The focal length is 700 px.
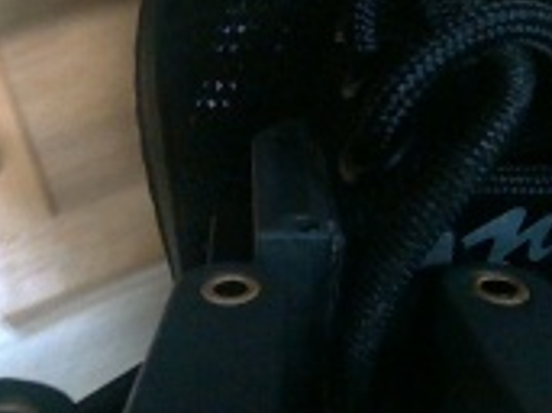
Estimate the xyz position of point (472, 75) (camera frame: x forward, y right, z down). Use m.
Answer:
(0.089, 0.025, -0.017)

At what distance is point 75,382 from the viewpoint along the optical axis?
17.6 cm

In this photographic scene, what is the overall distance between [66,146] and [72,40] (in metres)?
0.03

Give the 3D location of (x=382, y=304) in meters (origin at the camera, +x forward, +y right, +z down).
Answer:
(0.082, 0.012, 0.011)

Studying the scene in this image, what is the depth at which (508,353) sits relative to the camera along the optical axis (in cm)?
6.6

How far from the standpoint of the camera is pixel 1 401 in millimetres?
63

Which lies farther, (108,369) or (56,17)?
(56,17)

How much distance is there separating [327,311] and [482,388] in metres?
0.02

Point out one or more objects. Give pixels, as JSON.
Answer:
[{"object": "black mesh shoe", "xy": [547, 91]}]

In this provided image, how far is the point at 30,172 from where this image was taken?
0.18m

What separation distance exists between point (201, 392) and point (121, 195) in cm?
12.8

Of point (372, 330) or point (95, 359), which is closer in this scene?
point (372, 330)

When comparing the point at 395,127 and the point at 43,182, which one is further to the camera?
the point at 43,182

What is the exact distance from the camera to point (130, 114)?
7.63 inches

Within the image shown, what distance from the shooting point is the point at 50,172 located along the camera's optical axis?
0.19 metres

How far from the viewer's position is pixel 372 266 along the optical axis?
0.08 metres

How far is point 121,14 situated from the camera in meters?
0.20
